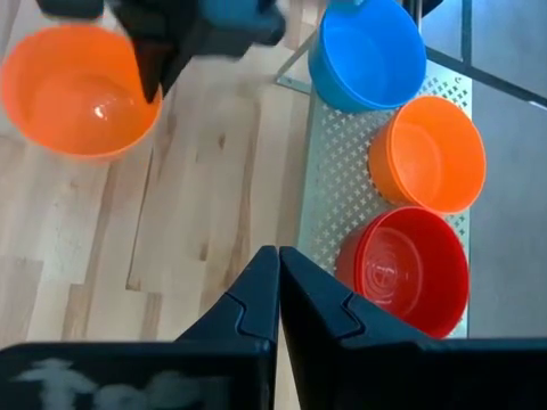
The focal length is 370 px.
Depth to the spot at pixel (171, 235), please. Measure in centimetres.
43.9 centimetres or so.
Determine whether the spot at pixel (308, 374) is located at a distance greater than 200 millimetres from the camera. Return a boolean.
False
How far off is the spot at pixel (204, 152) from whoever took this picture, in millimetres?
It's roughly 471 millimetres from the lens.
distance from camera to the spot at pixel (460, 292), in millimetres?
It's roughly 352 millimetres from the lens.
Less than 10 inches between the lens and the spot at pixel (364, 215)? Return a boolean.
False
